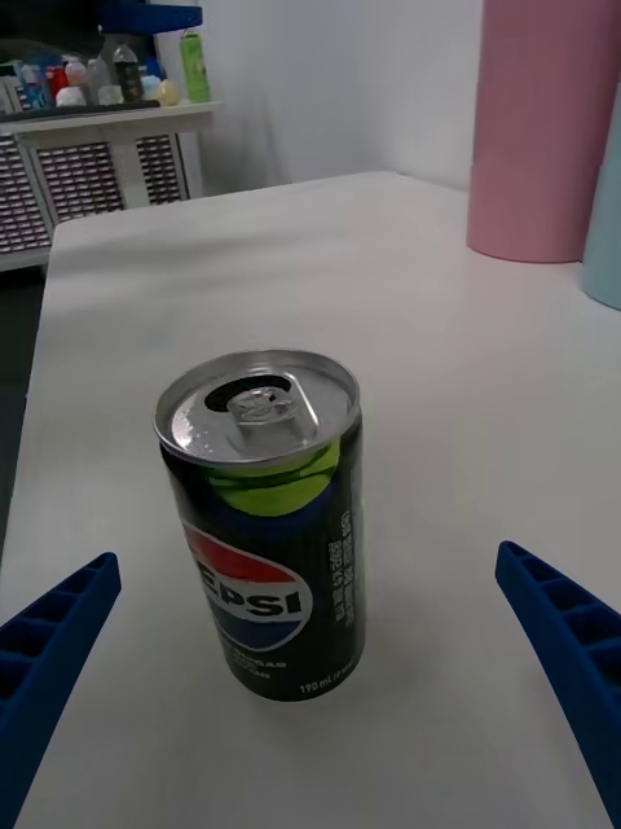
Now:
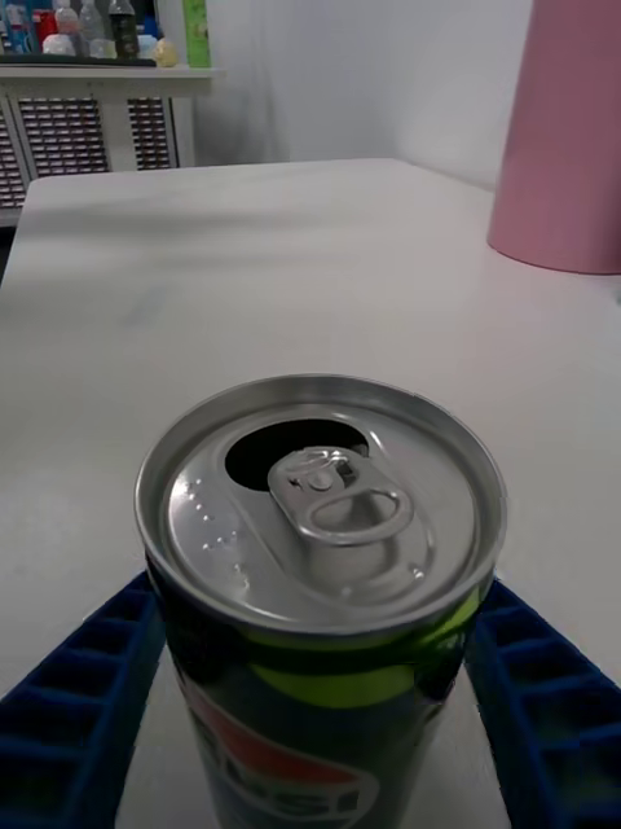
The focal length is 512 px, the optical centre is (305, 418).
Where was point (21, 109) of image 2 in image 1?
[40, 158]
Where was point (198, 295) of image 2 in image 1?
[205, 312]
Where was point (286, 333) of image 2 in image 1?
[280, 337]
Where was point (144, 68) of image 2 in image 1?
[149, 108]
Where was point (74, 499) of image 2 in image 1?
[110, 476]
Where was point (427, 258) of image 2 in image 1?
[409, 262]
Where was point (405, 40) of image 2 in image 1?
[385, 62]
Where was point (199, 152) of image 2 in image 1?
[207, 181]
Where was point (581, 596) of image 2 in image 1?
[511, 519]
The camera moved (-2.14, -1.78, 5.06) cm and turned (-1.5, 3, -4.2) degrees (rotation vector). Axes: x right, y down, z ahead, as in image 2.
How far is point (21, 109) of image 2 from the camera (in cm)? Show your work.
Match in image 1: (40, 158)
Lens distortion: small
Without the rotation = (40, 158) rotated by (1.5, -3, 4.2) degrees = (22, 113)
Parallax in y = 113 - 109 = 4 px, too small to triangulate
Depth ≈ 247.2 cm
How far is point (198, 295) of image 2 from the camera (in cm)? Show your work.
Match in image 1: (205, 312)
Lens distortion: small
Without the rotation = (205, 312) rotated by (1.5, -3, 4.2) degrees = (185, 288)
Parallax in x = 185 - 198 = -13 px
Pixels from centre = 185 - 305 = -120 px
Depth = (focal length · move right - pixels from centre · move ahead) / parallax = (512 · (-2.14) - (-120) · 5.06) / (-13) = (-1095.68 - (-607.2)) / (-13) = -488.48 / (-13) = 37.6 cm
